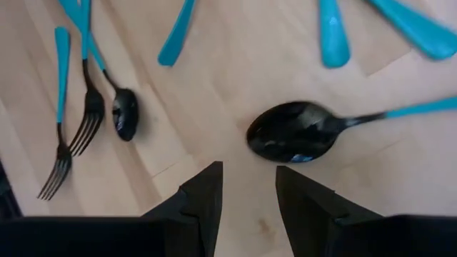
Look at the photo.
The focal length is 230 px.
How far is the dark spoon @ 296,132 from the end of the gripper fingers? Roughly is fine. 6 cm
